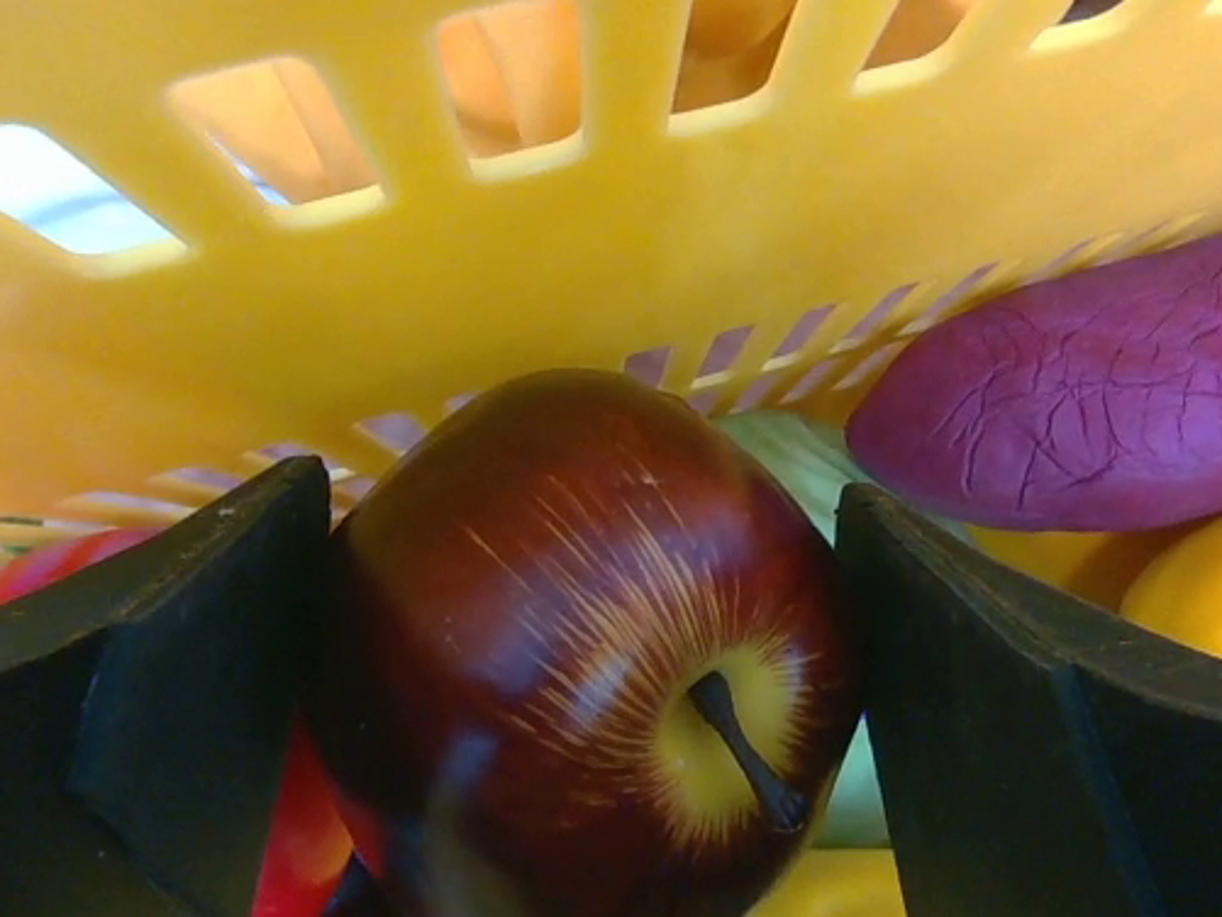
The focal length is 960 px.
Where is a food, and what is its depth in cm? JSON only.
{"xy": [584, 693], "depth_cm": 9.7}
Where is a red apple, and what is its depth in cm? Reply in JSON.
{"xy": [296, 871], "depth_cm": 13.0}
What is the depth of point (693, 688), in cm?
10.4
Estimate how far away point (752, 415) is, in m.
0.189
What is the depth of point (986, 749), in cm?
9.3
